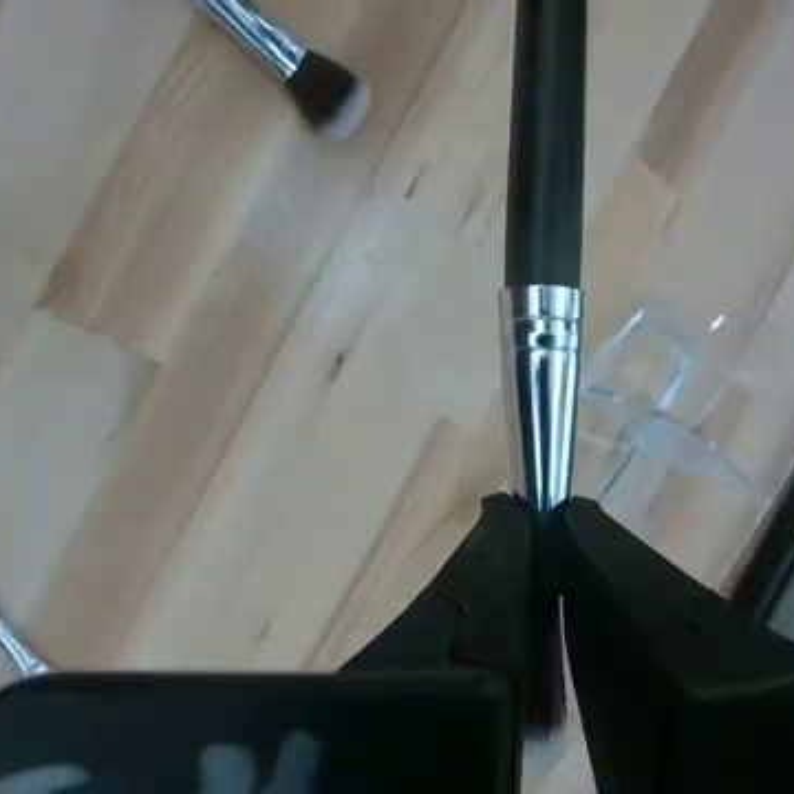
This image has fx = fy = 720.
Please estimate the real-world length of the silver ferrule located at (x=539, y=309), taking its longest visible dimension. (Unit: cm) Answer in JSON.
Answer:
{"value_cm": 3.1}
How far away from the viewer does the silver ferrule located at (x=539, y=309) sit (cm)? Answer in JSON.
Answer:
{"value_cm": 9.9}
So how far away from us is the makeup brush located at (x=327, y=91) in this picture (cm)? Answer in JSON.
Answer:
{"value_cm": 24.8}
